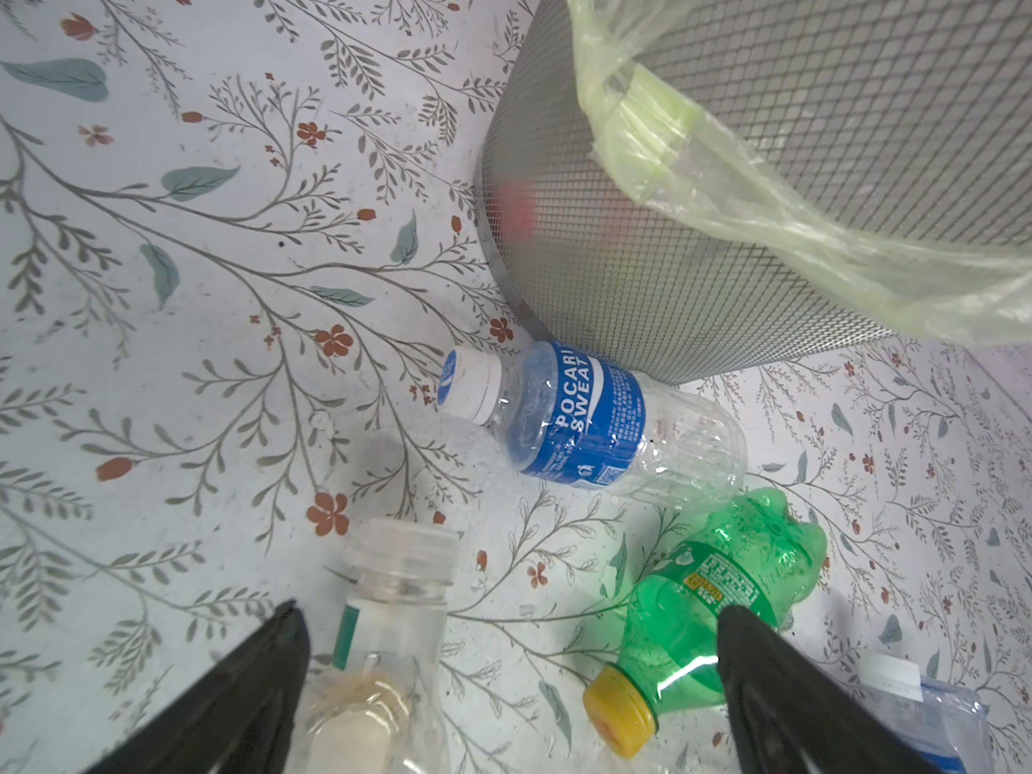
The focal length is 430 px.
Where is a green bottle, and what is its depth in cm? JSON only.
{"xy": [705, 623], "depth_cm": 20.2}
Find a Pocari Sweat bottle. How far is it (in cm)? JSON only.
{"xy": [576, 419], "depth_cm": 18.4}
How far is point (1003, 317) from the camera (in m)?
0.10
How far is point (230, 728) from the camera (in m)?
0.07
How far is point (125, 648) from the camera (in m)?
0.16
